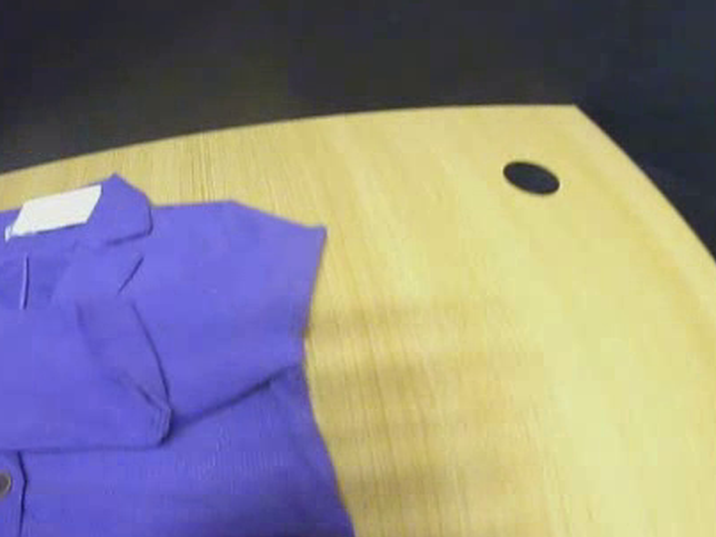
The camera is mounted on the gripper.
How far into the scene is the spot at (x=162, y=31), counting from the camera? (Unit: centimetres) 43.5
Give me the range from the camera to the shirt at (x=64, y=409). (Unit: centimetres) 29.3
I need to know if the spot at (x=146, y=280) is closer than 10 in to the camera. No
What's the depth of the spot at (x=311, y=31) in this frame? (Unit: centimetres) 47.2
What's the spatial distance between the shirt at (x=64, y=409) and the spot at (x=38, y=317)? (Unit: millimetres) 97
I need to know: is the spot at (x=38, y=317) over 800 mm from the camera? No
